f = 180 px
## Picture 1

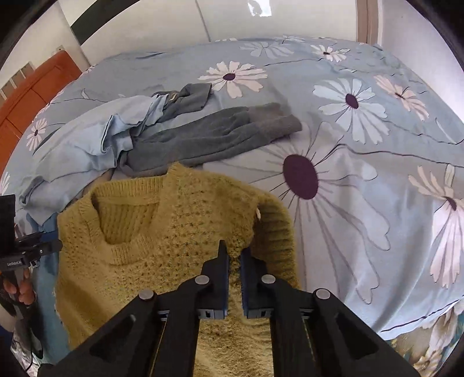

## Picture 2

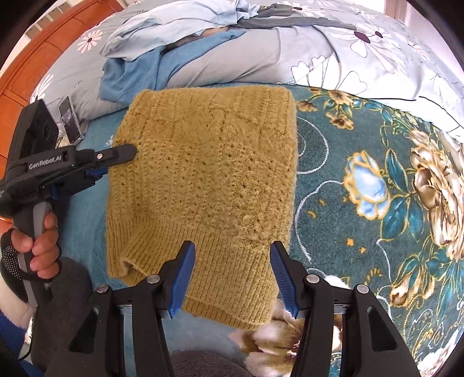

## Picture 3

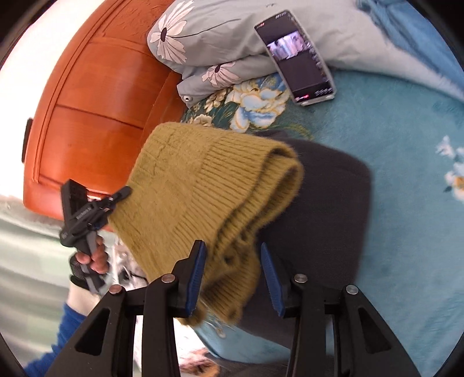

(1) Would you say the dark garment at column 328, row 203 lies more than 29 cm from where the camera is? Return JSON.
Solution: {"estimate": false}
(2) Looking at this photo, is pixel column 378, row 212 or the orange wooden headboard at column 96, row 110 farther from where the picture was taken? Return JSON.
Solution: {"estimate": "orange wooden headboard at column 96, row 110"}
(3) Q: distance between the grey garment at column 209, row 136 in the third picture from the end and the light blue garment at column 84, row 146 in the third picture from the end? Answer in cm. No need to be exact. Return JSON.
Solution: {"estimate_cm": 24}
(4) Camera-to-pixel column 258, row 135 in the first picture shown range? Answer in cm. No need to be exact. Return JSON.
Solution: {"estimate_cm": 20}
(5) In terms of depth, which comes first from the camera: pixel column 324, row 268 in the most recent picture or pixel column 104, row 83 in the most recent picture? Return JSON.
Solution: {"estimate": "pixel column 324, row 268 in the most recent picture"}
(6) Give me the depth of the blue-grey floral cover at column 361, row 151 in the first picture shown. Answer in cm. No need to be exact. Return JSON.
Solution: {"estimate_cm": 19}
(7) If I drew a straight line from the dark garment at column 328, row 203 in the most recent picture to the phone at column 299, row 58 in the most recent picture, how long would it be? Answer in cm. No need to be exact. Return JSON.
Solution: {"estimate_cm": 22}
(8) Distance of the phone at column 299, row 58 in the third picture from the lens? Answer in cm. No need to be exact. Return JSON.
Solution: {"estimate_cm": 19}
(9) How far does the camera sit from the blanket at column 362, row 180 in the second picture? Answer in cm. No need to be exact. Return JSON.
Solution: {"estimate_cm": 17}
